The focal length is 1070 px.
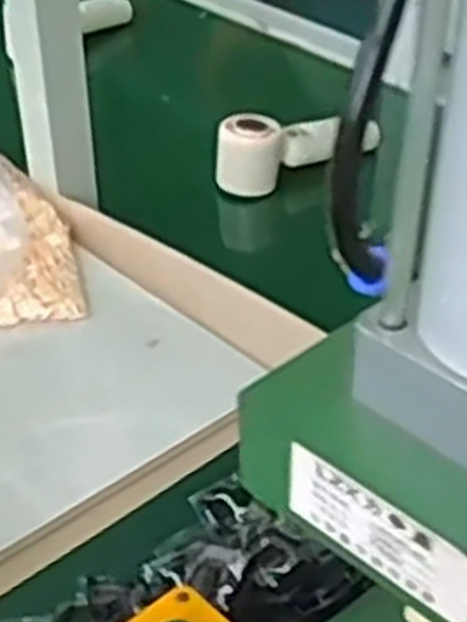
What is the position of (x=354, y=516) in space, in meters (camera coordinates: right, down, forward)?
(0.036, 0.061, 0.313)

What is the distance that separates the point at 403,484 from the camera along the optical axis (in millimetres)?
300

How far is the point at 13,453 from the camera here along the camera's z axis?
695 mm

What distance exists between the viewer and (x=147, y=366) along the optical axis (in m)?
0.755

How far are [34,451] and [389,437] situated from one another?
1.386ft

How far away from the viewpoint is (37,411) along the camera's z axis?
2.370 ft

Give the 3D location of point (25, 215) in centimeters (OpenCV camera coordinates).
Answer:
(-16.5, -7.4, 86.5)

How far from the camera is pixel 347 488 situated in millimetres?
309

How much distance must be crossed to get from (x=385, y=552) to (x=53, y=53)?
0.606 metres

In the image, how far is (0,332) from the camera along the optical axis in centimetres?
79.0

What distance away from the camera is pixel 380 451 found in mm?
312

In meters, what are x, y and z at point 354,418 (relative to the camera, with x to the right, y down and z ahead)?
(0.036, 0.032, 0.320)

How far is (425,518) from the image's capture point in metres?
0.292

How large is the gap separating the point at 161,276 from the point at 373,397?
533 mm

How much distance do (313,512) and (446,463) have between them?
0.046 metres

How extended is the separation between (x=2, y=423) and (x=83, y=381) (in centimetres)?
6.4

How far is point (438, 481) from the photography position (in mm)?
299

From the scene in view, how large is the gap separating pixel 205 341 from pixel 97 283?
0.366ft
